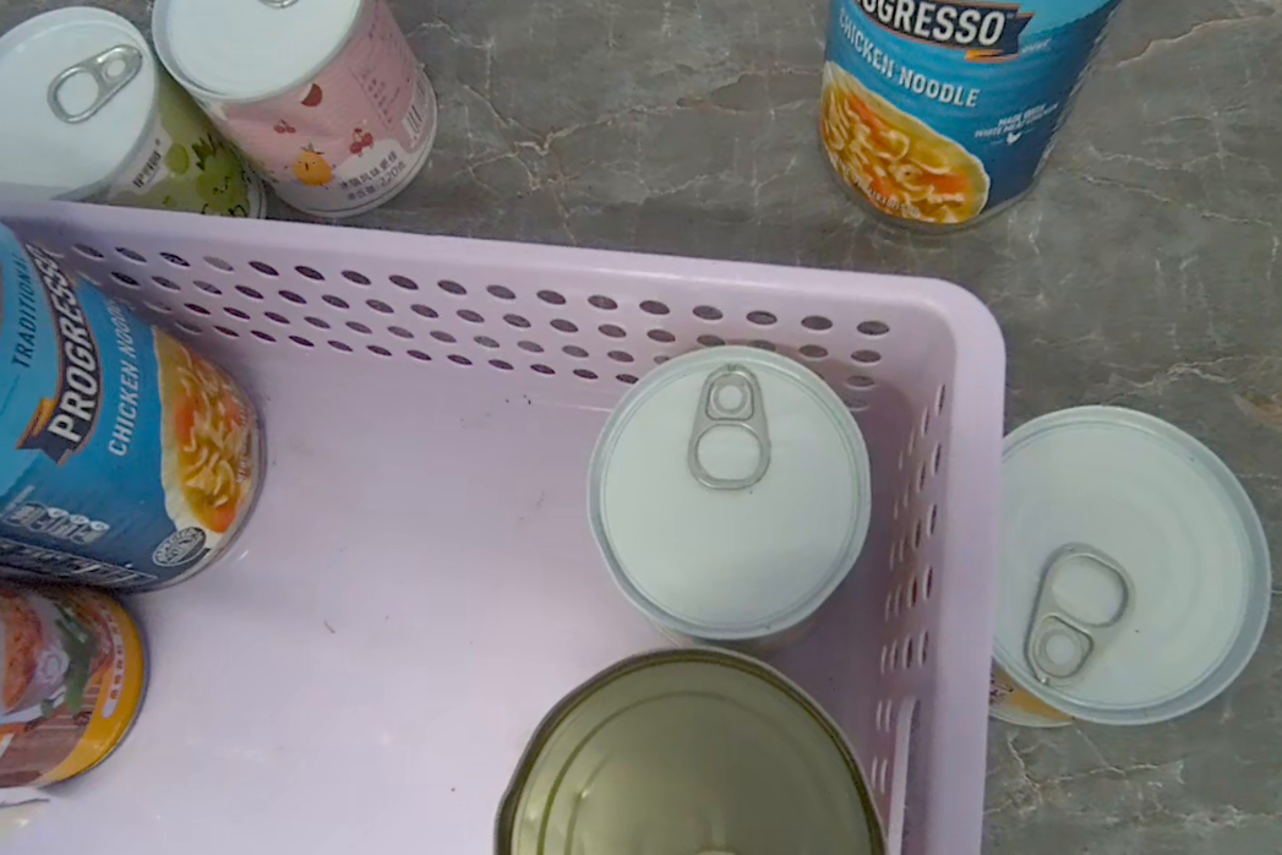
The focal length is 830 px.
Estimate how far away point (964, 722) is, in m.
0.180
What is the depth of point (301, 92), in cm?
27.0
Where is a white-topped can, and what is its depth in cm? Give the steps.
Pixel: (731, 490)
Endpoints: (629, 596), (833, 392)
Size in the image = sqrt((833 - 629)^2 + (596 - 392)^2) = 288 px
Actual size ≈ 7.4 cm
Depth = focal length * actual size / size in the image = 830 * 7.4 / 288 = 21.3 cm
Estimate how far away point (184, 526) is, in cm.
26.9
